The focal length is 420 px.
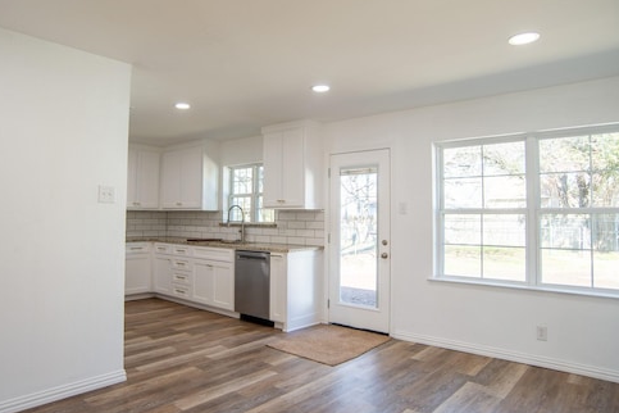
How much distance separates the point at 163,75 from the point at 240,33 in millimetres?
1021

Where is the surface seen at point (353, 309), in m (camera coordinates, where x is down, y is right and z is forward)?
(1.16, 0.48, 4.74)

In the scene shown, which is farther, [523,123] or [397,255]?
[397,255]

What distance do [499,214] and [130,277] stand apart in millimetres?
4897

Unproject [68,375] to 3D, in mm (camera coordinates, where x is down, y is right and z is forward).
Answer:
(1139, -1630, 2763)

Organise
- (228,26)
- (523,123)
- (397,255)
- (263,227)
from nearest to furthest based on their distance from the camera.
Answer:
(228,26) < (523,123) < (397,255) < (263,227)

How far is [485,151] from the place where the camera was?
13.3 ft

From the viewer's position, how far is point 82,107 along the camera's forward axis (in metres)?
2.85

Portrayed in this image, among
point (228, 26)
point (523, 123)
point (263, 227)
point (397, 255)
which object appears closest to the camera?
point (228, 26)

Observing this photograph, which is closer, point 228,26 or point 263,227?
point 228,26

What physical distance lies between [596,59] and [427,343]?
276cm

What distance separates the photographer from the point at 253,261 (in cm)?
487

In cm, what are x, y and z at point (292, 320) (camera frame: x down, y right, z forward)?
(125, -19, 461)

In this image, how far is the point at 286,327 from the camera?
4538 mm

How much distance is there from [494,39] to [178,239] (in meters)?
5.24

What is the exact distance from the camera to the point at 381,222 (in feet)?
14.9

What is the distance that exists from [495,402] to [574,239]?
1.58m

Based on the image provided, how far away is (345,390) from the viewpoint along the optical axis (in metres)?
3.02

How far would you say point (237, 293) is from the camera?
16.4ft

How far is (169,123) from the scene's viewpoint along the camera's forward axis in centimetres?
502

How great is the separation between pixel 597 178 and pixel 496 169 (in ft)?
2.53

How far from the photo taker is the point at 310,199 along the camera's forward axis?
481cm
